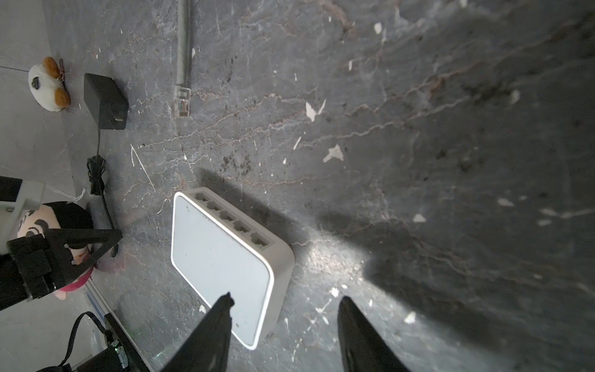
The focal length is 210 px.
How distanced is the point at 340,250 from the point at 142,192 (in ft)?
0.805

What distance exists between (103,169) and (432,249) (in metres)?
0.411

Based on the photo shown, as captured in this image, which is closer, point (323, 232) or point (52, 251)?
point (323, 232)

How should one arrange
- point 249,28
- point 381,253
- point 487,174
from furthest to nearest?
point 249,28 > point 381,253 > point 487,174

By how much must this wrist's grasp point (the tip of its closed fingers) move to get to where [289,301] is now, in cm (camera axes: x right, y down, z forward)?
(0.4, 2.1, 4.5)

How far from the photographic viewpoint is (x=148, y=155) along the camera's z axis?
226 millimetres

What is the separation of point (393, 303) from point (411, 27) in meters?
0.112

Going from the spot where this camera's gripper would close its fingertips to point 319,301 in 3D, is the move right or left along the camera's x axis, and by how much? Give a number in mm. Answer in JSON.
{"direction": "right", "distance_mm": 22}

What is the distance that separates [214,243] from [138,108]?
0.179m

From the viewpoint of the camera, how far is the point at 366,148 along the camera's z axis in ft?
0.318

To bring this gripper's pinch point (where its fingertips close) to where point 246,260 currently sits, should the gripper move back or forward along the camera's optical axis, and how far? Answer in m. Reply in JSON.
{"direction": "forward", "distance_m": 0.028}

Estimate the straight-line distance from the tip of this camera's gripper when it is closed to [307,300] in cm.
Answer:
4.2

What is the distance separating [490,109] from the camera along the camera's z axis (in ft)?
0.235

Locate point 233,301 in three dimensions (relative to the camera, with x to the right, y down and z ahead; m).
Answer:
(-0.034, 0.070, 0.136)

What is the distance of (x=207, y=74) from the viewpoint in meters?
0.151

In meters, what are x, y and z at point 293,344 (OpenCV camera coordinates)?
(0.005, 0.101, 0.143)

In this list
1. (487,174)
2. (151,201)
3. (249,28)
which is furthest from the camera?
(151,201)

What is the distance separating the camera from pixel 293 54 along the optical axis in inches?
4.35

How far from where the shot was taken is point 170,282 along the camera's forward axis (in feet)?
0.795

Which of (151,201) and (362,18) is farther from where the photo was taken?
(151,201)

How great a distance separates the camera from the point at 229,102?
0.470 ft

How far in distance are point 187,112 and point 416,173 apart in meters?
0.167

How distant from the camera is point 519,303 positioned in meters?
0.075

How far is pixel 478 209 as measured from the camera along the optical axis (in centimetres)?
7.7

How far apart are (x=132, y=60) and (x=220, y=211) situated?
7.46 inches

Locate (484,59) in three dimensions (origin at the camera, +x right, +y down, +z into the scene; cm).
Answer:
(6.8, -4.1, 7.1)
